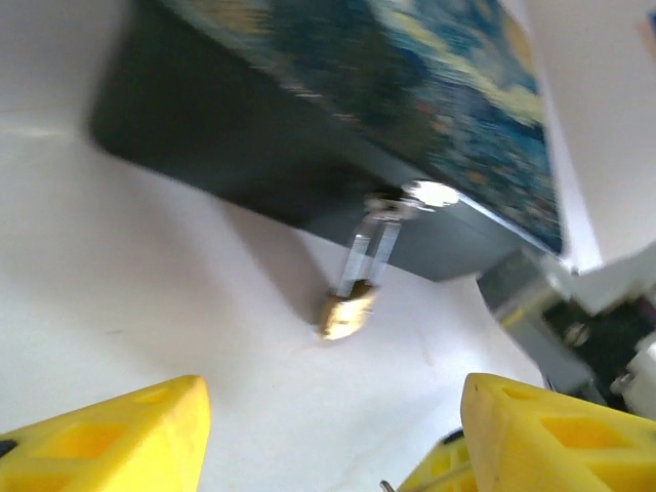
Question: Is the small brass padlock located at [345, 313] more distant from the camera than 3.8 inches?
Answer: Yes

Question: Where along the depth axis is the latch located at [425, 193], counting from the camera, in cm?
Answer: Its depth is about 16.6 centimeters.

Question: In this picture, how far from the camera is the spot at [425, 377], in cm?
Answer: It's 25.5 centimeters away.

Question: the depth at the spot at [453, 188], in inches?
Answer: It's about 6.6 inches away.

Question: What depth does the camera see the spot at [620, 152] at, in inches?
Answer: Its depth is about 23.4 inches.

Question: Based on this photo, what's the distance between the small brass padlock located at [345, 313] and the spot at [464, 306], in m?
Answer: Looks like 0.141 meters.

